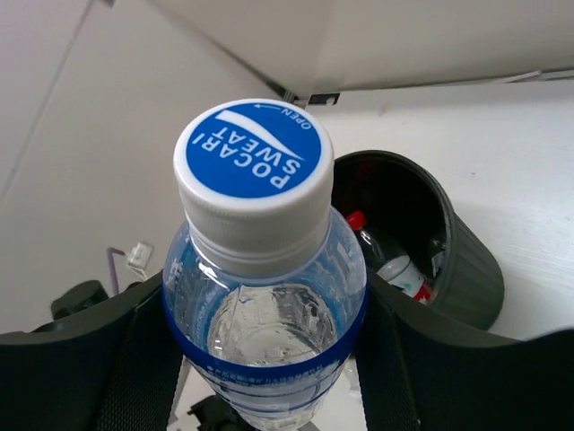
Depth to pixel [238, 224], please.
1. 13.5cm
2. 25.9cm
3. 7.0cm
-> 3
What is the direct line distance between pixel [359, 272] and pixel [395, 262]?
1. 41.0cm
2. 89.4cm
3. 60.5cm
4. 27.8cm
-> 1
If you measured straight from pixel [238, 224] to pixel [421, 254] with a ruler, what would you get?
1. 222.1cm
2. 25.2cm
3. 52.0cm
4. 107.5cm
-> 3
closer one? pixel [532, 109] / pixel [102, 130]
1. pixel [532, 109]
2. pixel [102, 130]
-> 1
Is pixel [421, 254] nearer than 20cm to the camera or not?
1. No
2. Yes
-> 1
